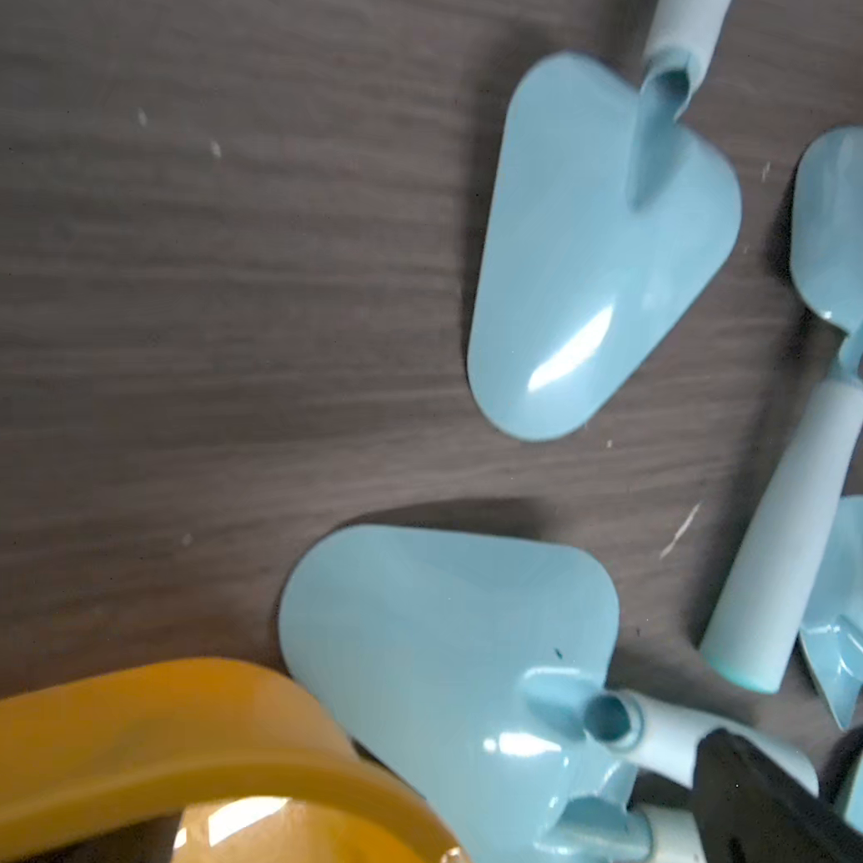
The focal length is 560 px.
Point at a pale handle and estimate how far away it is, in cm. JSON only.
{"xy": [749, 638], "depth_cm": 18.1}
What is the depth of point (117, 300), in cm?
11.8
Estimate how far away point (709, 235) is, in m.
0.150
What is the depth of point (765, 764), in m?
0.082
